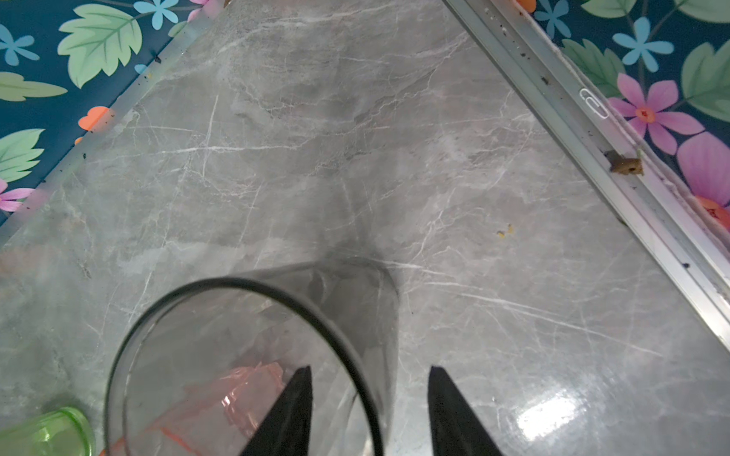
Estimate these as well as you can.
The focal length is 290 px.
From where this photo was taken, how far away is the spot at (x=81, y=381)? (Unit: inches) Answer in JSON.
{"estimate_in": 11}
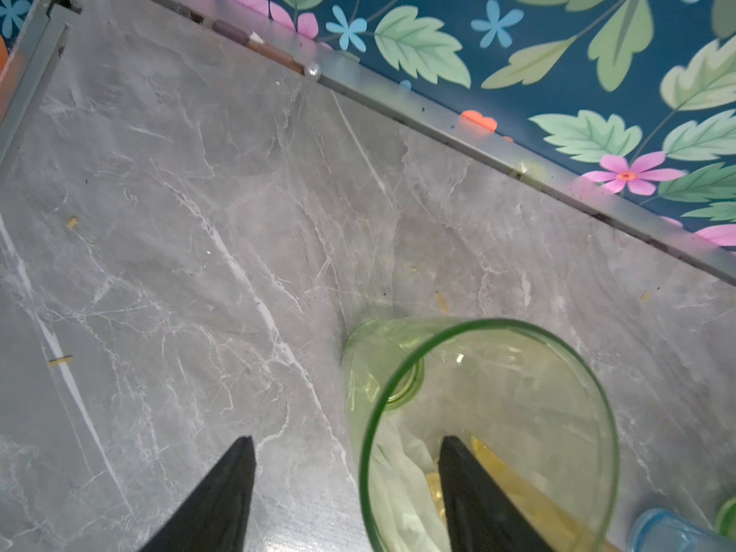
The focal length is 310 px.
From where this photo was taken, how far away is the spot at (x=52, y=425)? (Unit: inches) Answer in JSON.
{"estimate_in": 7}
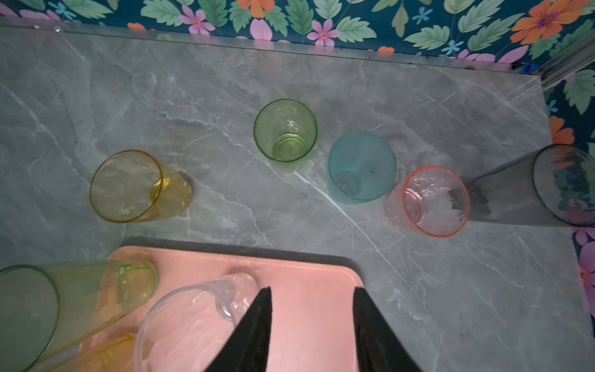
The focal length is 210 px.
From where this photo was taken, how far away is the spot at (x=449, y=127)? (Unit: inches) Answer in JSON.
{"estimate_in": 15}
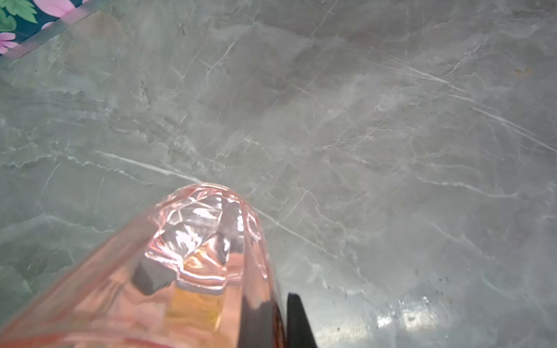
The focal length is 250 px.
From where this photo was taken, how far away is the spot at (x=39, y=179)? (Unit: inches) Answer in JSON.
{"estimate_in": 15}
